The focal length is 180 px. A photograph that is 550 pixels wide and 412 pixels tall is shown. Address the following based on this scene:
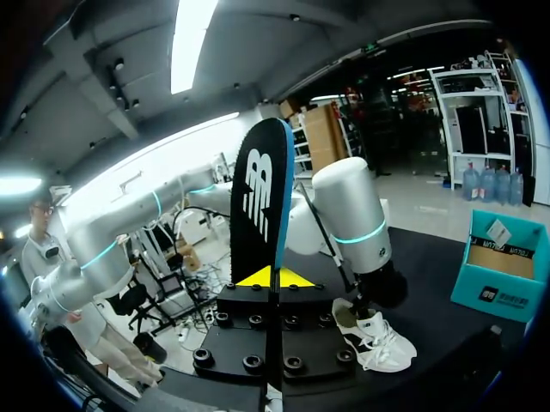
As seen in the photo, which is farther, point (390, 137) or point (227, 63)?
point (390, 137)

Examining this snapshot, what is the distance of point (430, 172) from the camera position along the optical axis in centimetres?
257.8

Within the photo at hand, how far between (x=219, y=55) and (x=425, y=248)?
393.4 centimetres

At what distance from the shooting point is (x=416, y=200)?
2.11m

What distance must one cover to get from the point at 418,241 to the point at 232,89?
5.47m

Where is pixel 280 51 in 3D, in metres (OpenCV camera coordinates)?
(0.096, -3.346, 3.022)

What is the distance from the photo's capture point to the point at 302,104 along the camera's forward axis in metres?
4.62

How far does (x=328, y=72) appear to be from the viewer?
129.43 inches

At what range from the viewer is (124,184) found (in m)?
1.47

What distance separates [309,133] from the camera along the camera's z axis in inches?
146.93

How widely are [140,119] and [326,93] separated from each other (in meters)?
4.88

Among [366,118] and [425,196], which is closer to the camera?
[425,196]

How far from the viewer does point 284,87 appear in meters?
4.11

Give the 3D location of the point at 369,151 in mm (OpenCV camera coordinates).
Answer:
(1984, -1088, 3426)

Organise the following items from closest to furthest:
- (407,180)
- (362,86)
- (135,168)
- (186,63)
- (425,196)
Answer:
1. (186,63)
2. (425,196)
3. (407,180)
4. (362,86)
5. (135,168)

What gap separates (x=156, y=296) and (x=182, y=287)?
387mm

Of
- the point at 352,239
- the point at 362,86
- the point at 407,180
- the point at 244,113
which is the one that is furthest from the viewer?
the point at 244,113

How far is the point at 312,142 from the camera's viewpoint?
375.6 centimetres

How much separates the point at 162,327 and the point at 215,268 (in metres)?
1.21

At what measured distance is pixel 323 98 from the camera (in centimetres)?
415.6

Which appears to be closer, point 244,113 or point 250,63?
point 250,63

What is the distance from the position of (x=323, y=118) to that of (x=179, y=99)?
3465 mm

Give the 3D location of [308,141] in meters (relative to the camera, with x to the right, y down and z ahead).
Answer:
(0.725, -1.360, 3.846)
